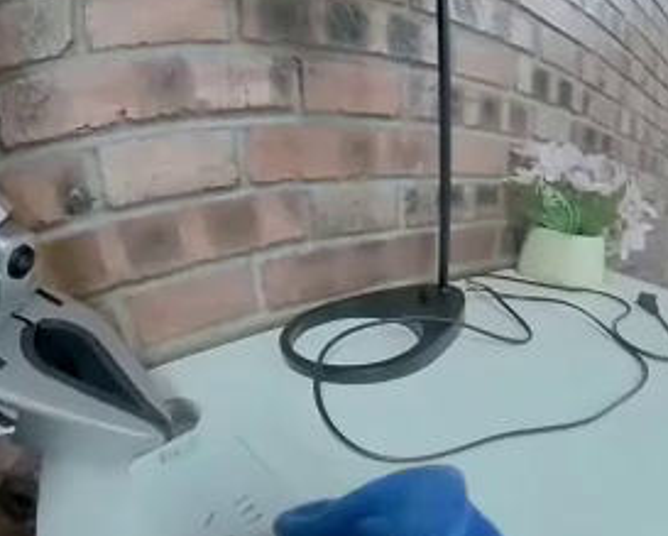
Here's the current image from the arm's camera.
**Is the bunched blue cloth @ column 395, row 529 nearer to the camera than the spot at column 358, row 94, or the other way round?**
the bunched blue cloth @ column 395, row 529

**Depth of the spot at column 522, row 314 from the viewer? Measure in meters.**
0.382 m

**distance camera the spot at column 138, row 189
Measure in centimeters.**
30.2 cm

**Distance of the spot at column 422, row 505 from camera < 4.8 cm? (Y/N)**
N

